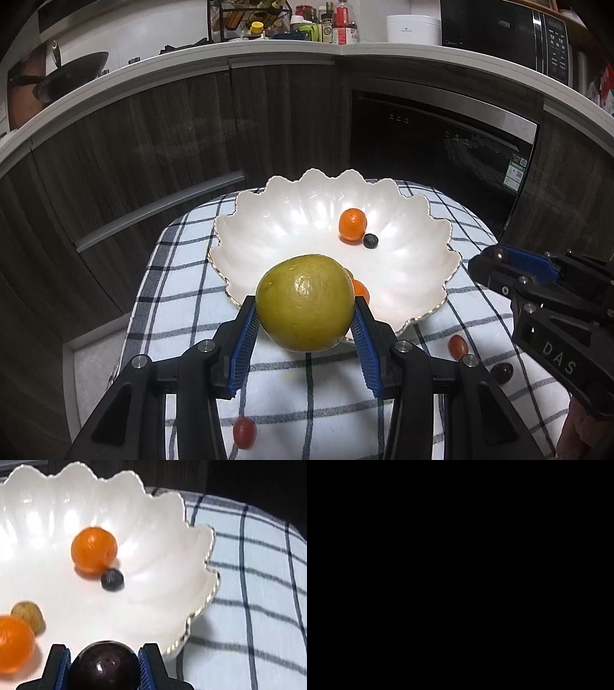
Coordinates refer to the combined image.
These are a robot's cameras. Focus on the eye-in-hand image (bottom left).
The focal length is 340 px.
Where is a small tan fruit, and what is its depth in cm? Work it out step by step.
Position in the image: (27, 617)
Edges: (16, 603), (44, 627)
Size in the image = sqrt((44 - 16)^2 + (627 - 603)^2) = 37 px
True size ≈ 3.0 cm
Distance = focal length * true size / size in the image = 340 * 3.0 / 37 = 27.6 cm
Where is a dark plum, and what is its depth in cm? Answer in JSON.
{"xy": [102, 681], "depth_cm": 10.5}
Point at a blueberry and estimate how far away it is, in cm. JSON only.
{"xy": [113, 580], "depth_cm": 30.9}
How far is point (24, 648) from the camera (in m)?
0.228
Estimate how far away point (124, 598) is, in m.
0.306
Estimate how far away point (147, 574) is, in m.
0.323
